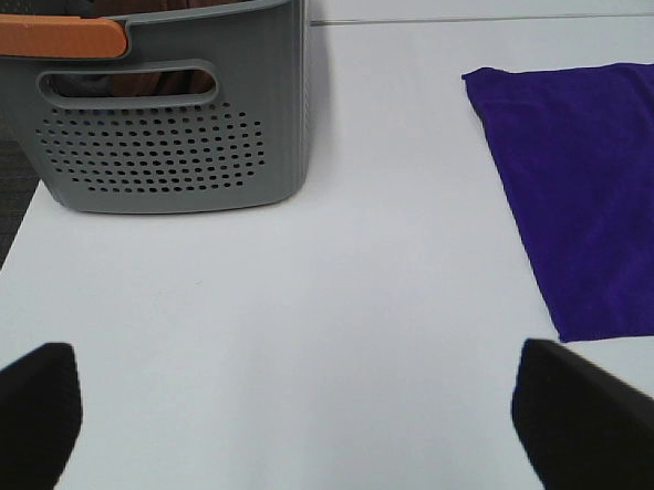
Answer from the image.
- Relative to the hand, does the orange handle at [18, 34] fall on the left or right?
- Hmm, left.
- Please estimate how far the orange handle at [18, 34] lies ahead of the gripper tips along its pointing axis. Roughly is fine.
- 25cm in the pointing direction.
